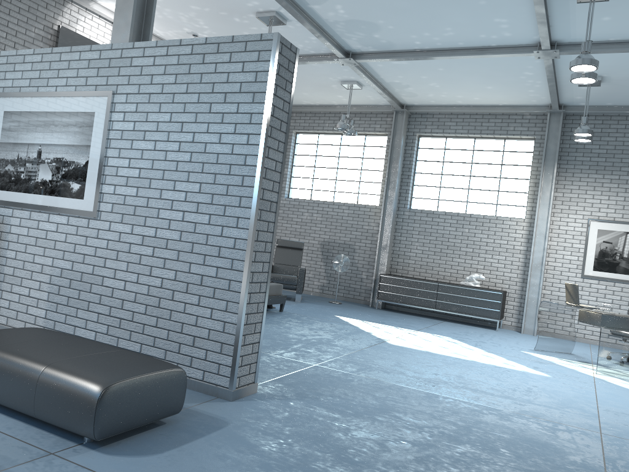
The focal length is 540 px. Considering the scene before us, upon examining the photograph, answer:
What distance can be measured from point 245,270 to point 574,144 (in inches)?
311

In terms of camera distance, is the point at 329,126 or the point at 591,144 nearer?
the point at 591,144

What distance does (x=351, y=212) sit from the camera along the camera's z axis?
11.3m

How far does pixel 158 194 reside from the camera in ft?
13.3

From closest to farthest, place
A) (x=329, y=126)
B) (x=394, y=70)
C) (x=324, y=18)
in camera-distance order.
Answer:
(x=324, y=18) < (x=394, y=70) < (x=329, y=126)

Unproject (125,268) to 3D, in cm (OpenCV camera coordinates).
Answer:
(-144, 25, 415)

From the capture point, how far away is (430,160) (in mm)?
10805

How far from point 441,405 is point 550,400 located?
4.22 ft

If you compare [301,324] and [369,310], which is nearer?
[301,324]

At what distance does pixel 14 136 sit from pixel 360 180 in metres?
7.54

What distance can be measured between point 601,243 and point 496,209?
1863mm

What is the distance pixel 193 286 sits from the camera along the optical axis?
385cm

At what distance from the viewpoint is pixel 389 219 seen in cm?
1067

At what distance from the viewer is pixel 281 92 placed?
3802 millimetres

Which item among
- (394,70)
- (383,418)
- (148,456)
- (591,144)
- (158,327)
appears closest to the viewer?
(148,456)

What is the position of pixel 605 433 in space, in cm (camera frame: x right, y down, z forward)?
(214, 145, 400)

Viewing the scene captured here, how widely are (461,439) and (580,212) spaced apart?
717 centimetres

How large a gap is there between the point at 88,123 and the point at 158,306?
164 cm

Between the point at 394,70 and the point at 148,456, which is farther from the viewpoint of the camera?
the point at 394,70

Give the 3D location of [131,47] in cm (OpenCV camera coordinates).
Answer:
(-143, -147, 427)

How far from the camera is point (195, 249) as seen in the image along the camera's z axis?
12.7ft

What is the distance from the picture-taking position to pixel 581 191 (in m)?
9.40

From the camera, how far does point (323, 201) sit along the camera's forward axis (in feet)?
38.5
